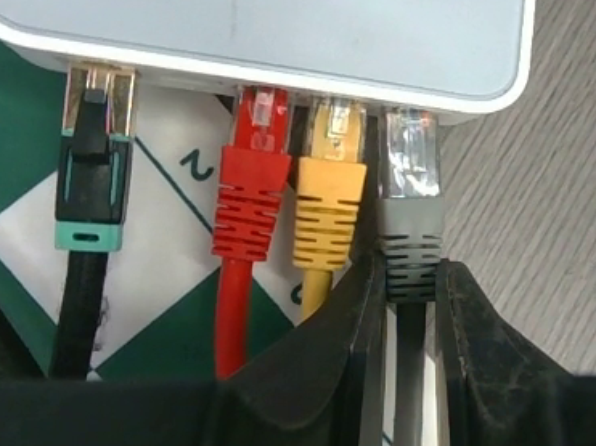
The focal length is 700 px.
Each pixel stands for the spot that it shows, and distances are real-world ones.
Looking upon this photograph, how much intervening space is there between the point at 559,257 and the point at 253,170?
0.076 metres

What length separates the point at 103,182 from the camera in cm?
13.6

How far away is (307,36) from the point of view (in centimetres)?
13.0

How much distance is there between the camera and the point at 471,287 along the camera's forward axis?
0.119 metres

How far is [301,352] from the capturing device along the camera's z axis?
0.094 m

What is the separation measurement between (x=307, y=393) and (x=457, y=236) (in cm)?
8.9

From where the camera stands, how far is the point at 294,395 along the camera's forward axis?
0.078 m

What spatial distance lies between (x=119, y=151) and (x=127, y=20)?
0.080ft

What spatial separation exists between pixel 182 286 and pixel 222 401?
0.383ft

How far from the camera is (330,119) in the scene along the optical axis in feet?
0.447

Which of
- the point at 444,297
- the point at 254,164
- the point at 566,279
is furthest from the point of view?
the point at 566,279

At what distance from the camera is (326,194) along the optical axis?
13.8 centimetres

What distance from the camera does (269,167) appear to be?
13.6 cm

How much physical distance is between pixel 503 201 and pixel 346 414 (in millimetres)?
94

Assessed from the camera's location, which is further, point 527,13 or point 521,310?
point 521,310

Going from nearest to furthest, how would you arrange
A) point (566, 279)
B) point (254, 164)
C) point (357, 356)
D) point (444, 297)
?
point (357, 356) → point (444, 297) → point (254, 164) → point (566, 279)

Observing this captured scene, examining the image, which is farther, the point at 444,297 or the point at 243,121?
the point at 243,121

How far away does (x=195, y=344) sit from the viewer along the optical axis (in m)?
0.156

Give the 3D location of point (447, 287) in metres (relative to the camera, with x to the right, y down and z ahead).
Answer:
(0.026, 0.011, 0.119)

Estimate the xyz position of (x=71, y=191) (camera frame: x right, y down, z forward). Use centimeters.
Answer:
(-4.0, -0.6, 13.5)

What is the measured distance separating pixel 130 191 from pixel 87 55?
0.035 m

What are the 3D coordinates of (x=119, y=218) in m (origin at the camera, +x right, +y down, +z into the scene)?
(-0.033, -0.001, 0.138)

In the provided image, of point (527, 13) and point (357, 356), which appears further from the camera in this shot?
point (527, 13)
